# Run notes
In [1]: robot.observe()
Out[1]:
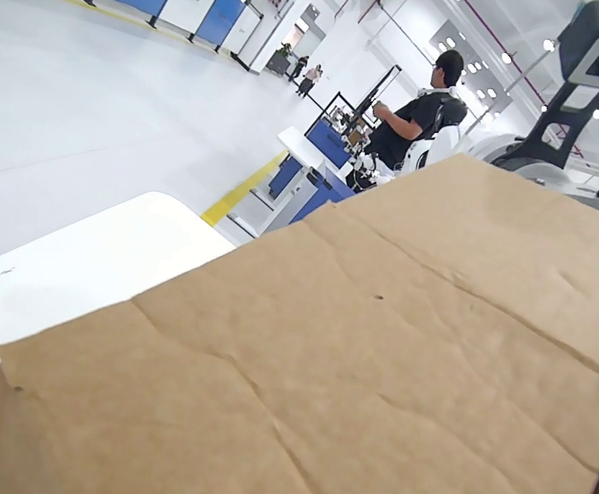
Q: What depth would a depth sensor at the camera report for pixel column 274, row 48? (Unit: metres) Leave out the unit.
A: 6.53
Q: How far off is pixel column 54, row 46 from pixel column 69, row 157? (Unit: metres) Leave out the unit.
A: 1.36
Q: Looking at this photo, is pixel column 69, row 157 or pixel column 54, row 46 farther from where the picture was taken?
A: pixel column 54, row 46
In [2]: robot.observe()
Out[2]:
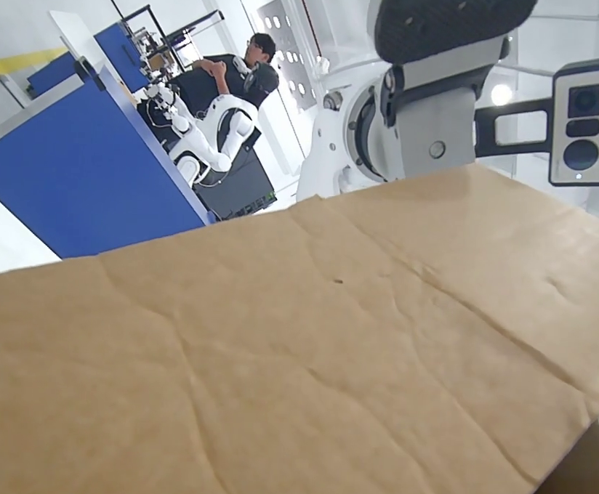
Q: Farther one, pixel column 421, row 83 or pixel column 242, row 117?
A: pixel column 242, row 117
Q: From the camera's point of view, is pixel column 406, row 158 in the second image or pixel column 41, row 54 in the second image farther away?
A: pixel column 41, row 54 in the second image
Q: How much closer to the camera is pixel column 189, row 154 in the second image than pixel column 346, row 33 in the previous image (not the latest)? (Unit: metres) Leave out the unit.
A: 4.18
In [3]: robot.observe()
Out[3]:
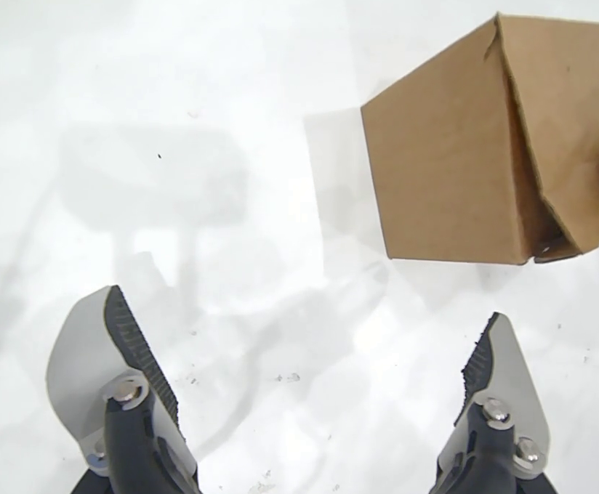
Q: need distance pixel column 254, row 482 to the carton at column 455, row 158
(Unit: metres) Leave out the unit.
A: 0.18
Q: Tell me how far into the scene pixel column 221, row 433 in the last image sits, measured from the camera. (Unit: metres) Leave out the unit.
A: 0.16
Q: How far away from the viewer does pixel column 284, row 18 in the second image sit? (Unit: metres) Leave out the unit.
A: 7.09
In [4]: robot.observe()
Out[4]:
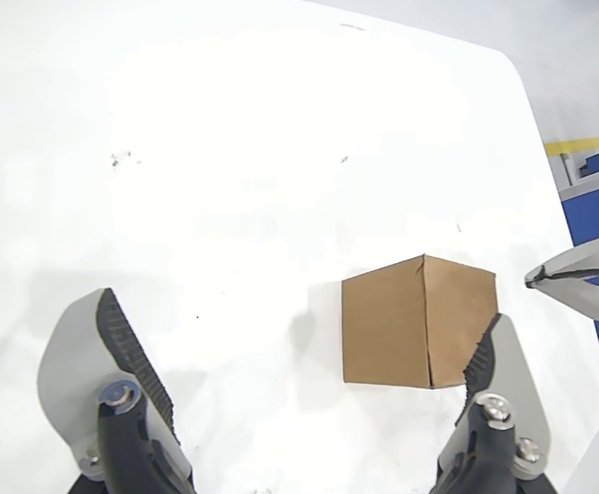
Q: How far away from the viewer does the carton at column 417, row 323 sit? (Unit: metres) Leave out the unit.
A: 0.20
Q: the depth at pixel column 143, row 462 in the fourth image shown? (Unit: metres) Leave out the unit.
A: 0.06
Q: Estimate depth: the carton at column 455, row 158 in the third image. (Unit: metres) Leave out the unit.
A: 0.14
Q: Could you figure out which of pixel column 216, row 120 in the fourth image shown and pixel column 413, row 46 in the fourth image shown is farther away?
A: pixel column 413, row 46 in the fourth image shown
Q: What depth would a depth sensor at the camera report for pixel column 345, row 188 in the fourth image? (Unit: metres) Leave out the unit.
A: 0.30
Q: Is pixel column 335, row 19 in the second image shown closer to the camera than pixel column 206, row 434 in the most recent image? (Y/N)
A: N.
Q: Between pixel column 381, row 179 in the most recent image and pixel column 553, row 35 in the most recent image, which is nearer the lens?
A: pixel column 381, row 179 in the most recent image
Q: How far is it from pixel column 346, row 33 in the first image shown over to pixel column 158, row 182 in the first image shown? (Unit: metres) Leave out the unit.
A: 5.72
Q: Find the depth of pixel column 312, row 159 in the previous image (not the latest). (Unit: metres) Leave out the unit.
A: 0.18
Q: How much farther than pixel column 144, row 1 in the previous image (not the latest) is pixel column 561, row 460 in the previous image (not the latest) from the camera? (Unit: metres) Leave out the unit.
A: 0.11
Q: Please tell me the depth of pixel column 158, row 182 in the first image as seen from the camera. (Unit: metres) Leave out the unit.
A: 2.17
